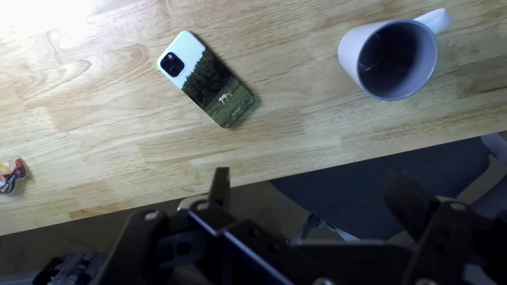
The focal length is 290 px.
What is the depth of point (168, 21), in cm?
42.1
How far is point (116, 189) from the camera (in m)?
0.54
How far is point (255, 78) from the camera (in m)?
0.45
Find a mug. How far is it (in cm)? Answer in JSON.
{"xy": [388, 50], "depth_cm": 40.6}
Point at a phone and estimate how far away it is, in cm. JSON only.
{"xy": [189, 64], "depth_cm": 43.4}
